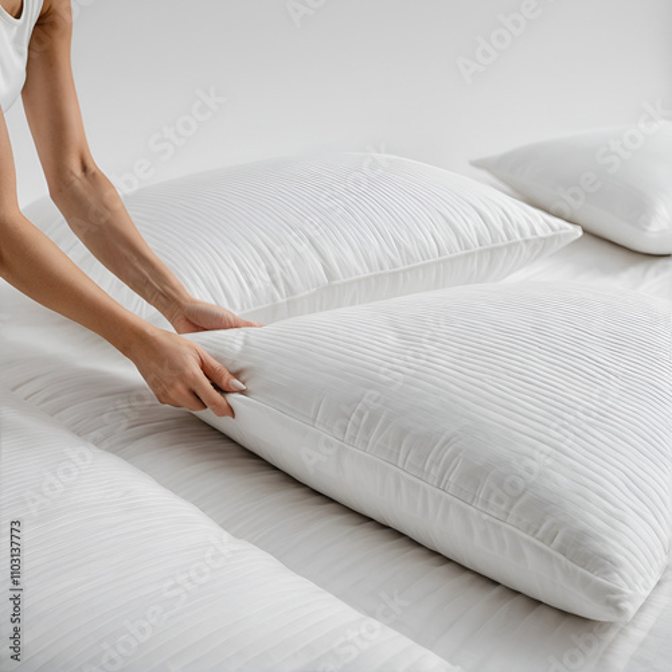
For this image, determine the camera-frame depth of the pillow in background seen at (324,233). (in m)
about 1.493 m
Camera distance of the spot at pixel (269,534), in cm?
about 114.2 cm
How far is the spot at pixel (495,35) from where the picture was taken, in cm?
about 218.7 cm
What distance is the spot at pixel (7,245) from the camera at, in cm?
about 124.4 cm
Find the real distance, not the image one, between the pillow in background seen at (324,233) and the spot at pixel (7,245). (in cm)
about 39.1 cm
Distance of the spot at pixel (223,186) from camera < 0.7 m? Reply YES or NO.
NO
